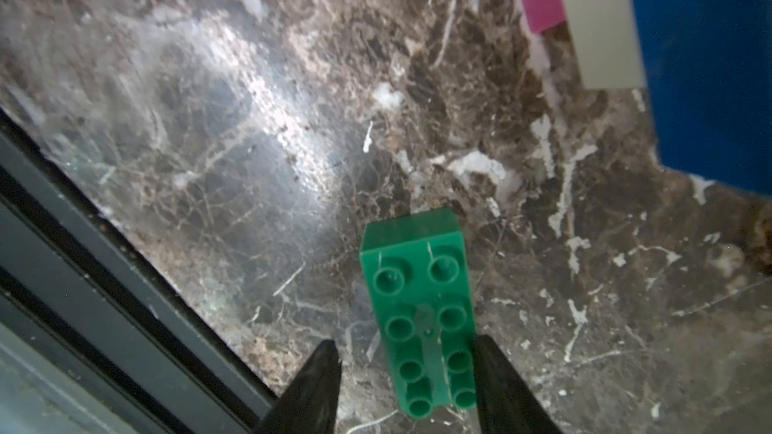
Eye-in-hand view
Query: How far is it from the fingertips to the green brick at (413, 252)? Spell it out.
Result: thirty-six millimetres
